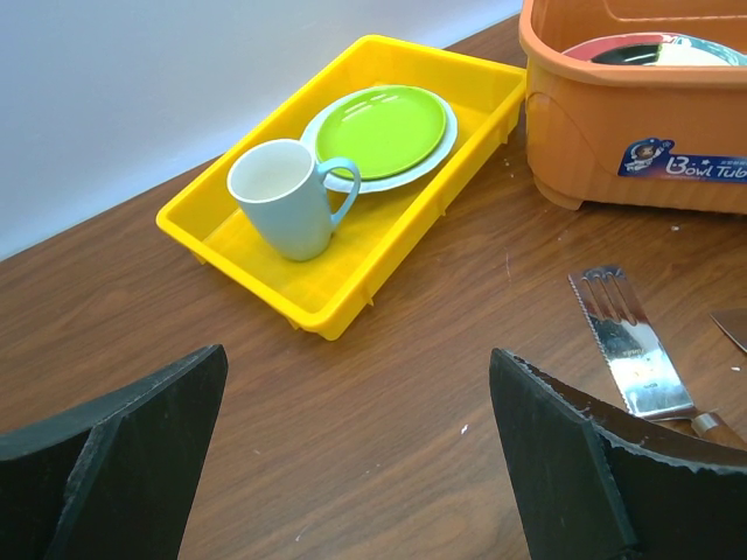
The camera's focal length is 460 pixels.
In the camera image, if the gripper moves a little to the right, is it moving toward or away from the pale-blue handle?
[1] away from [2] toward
[1] away from
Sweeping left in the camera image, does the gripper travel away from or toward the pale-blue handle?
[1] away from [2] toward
[2] toward
